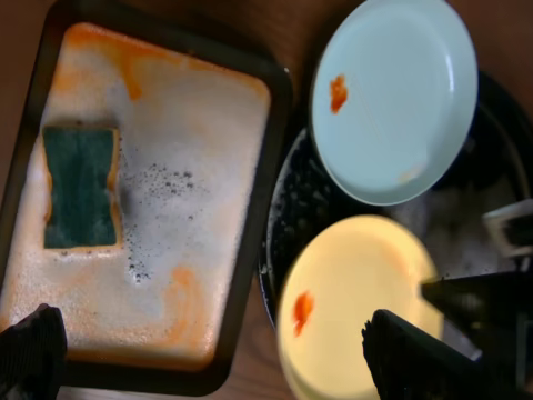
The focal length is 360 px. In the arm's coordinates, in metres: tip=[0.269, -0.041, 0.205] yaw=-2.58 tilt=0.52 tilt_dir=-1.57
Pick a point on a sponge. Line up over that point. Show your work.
Sponge: at (83, 220)
Going straight down, the gripper lands at: (140, 235)
Gap right in the image ~ -0.043 m
Gap up in the image ~ 0.014 m
Image right, in the arm's axes = (cos(yaw), sin(yaw)) = (cos(-2.58), sin(-2.58)) = (-0.846, -0.533)
Image up, in the arm's axes = (-sin(yaw), cos(yaw)) = (0.533, -0.846)
Move = gap right * image right + gap up * image up = -0.043 * (-0.846, -0.533) + 0.014 * (0.533, -0.846) = (0.044, 0.011) m
Target = tip + move = (0.269, -0.041) + (0.044, 0.011) = (0.313, -0.030) m
Length of the move = sqrt(0.044**2 + 0.011**2) = 0.045 m
Lined up before the move (within 0.02 m)? 0.045 >= 0.02, so no
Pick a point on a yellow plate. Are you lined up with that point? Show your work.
Yellow plate: at (362, 267)
Going straight down, the gripper lands at: (140, 235)
Gap right in the image ~ 0.213 m
Gap up in the image ~ -0.036 m
Image right, in the arm's axes = (cos(yaw), sin(yaw)) = (cos(-2.58), sin(-2.58)) = (-0.846, -0.533)
Image up, in the arm's axes = (-sin(yaw), cos(yaw)) = (0.533, -0.846)
Move = gap right * image right + gap up * image up = 0.213 * (-0.846, -0.533) + (-0.036) * (0.533, -0.846) = (-0.199, -0.083) m
Target = tip + move = (0.269, -0.041) + (-0.199, -0.083) = (0.070, -0.124) m
Length of the move = sqrt((-0.199)**2 + (-0.083)**2) = 0.216 m
Lined up (within 0.02 m)? 0.216 >= 0.02, so no
